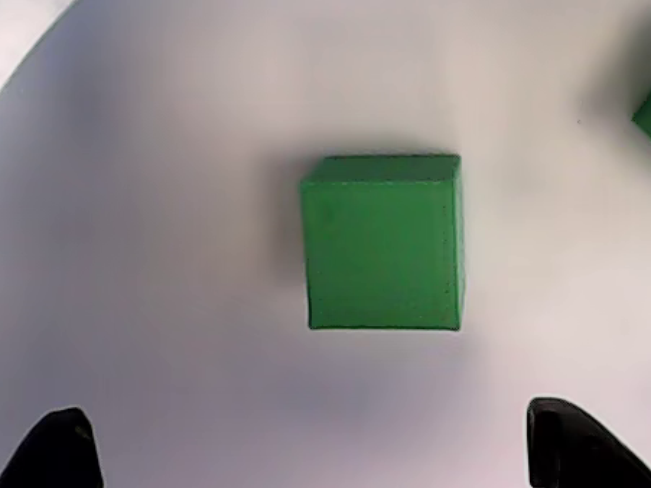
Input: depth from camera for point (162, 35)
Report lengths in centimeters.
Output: 12.2
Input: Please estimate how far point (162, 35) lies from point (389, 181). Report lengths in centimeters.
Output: 4.7
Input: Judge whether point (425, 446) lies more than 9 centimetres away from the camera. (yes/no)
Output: Yes
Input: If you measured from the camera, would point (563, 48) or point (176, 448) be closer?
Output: point (563, 48)
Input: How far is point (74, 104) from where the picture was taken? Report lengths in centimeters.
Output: 12.8
